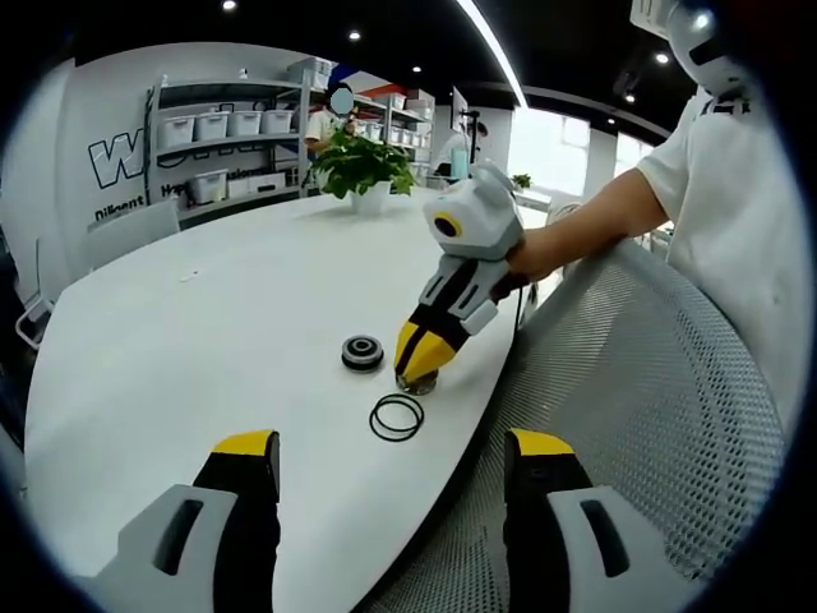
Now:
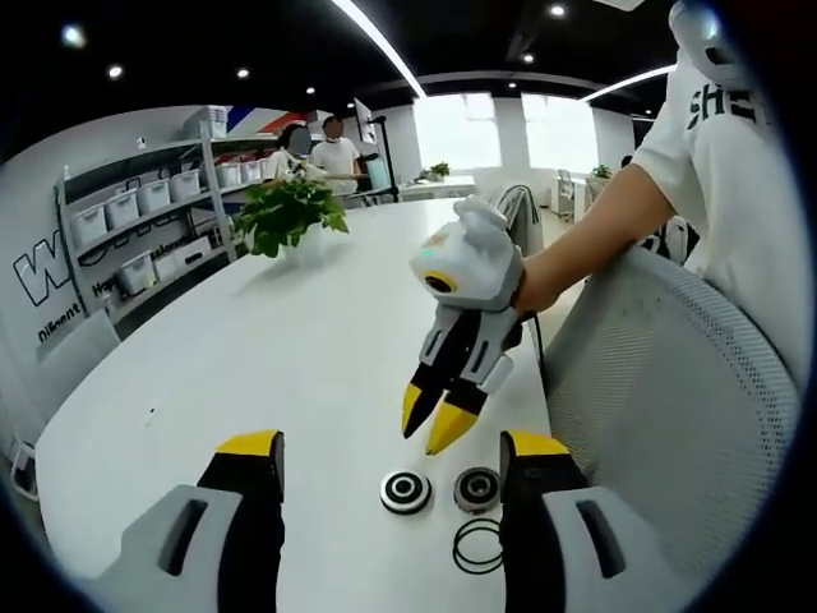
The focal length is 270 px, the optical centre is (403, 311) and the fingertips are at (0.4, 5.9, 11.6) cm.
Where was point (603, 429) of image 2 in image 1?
[559, 387]
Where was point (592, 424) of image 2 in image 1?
[551, 381]
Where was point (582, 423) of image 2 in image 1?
[542, 379]
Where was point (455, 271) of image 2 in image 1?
[462, 215]
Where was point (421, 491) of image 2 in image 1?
[375, 351]
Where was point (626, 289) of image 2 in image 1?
[608, 274]
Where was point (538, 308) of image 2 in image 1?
[530, 275]
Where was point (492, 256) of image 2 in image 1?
[496, 209]
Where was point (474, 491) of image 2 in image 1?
[418, 385]
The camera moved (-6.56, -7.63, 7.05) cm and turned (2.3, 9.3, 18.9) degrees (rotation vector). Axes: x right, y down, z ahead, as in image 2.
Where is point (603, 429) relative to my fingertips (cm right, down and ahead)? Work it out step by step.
Same point in image 1: (559, 387)
Lens distortion: too large to triangulate
Depth by eye ≈ 18.5 cm
Right of the camera ≈ 18.9 cm
Down from the camera ≈ 11.2 cm
Offset = (right, down, depth) - fingertips = (18.9, 11.2, 18.5) - (0.4, 5.9, 11.6) = (18.5, 5.3, 6.9) cm
Is that point where the fingertips would close? no
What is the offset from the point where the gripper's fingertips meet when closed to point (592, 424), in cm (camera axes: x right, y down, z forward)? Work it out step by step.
Same point in image 1: (551, 381)
Lens distortion: too large to triangulate
Depth by eye ≈ 20.1 cm
Right of the camera ≈ 18.7 cm
Down from the camera ≈ 11.2 cm
Offset = (right, down, depth) - fingertips = (18.7, 11.2, 20.1) - (0.4, 5.9, 11.6) = (18.3, 5.3, 8.5) cm
Is that point where the fingertips would close? no
